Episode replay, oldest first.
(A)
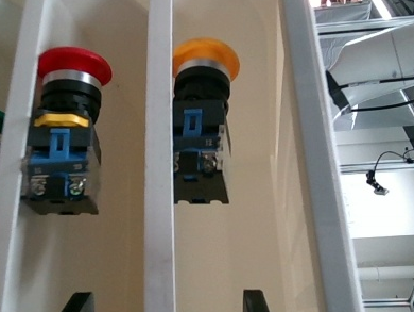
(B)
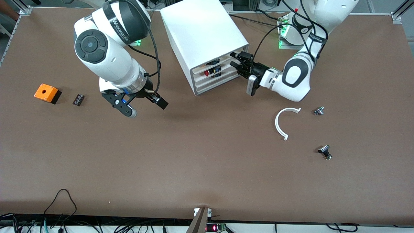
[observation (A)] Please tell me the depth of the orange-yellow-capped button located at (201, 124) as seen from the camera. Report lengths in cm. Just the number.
18.2
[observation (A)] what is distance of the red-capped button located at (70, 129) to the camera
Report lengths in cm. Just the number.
18.2
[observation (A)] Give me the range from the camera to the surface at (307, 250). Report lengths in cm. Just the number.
15.3
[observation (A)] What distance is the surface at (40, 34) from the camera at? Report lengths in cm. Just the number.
20.0
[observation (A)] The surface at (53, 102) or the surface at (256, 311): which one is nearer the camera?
surface at (256, 311)
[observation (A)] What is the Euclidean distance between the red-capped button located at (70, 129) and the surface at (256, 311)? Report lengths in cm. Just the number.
10.9
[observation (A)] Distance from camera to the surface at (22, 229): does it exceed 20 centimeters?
Nope
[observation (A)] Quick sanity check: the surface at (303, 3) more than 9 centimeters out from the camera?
Yep
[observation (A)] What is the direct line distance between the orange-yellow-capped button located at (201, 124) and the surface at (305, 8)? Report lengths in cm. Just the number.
6.9
